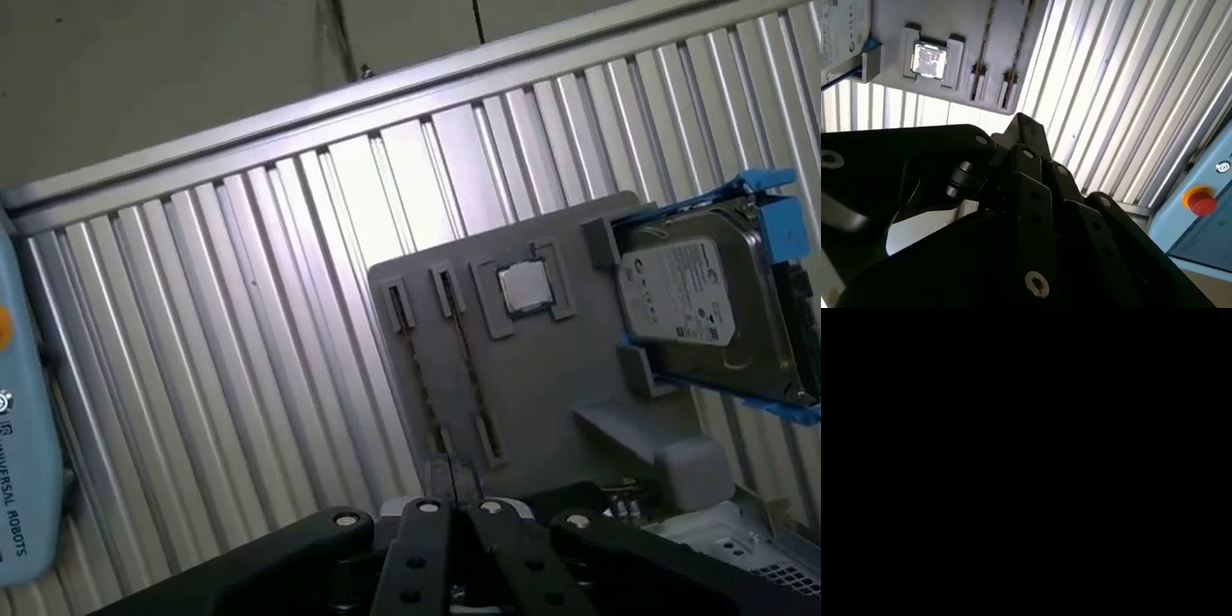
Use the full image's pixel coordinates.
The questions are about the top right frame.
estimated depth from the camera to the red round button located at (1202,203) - 39.0 cm
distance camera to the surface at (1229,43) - 34.4 cm
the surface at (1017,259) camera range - 6.7 cm
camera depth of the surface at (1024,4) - 30.2 cm
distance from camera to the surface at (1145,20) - 32.9 cm
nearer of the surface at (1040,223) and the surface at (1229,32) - the surface at (1040,223)
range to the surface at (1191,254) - 46.7 cm
